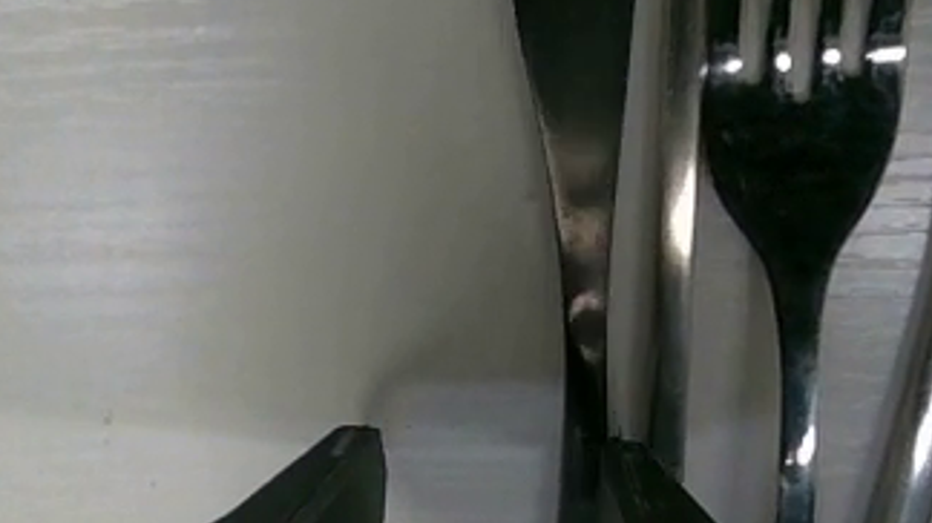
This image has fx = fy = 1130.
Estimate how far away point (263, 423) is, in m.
0.151
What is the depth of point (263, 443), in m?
0.153
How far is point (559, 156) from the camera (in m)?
0.129
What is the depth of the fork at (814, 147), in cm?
13.3
